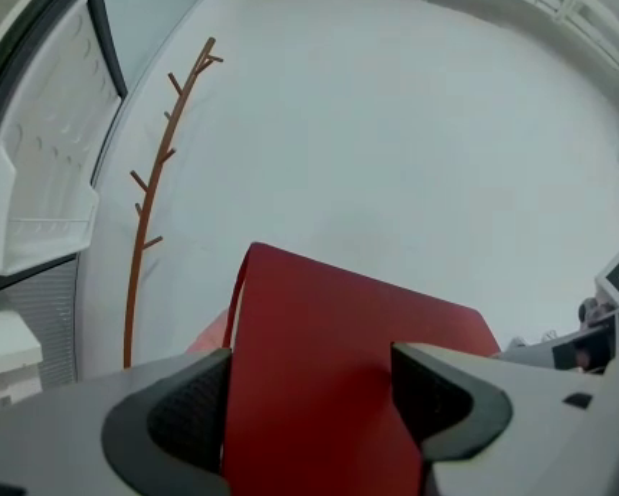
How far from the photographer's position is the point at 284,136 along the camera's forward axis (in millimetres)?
817

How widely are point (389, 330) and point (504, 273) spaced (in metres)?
0.892

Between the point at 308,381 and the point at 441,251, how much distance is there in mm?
781

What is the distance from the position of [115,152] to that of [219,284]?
66.8 cm

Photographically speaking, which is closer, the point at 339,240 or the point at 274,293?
the point at 274,293

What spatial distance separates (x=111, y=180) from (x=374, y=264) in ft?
3.421

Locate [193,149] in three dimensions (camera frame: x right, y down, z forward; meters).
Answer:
(-0.534, -0.448, 0.867)

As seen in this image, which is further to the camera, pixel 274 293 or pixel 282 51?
pixel 282 51

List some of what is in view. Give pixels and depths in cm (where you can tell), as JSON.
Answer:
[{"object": "open white fridge", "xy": [20, 152]}, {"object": "thin brown coat stand", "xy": [151, 195], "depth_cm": 66.1}]

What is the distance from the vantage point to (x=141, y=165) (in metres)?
0.727

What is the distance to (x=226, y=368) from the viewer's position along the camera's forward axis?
0.317 feet

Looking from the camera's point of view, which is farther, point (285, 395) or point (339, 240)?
point (339, 240)

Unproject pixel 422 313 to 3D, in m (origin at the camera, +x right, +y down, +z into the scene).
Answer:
(0.086, 0.051, 0.151)

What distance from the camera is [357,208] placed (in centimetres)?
76.5

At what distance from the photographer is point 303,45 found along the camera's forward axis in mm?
836

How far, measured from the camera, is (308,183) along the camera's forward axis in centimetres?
79.4

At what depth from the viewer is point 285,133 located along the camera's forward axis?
81.7 centimetres

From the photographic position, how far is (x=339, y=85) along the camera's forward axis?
801 millimetres
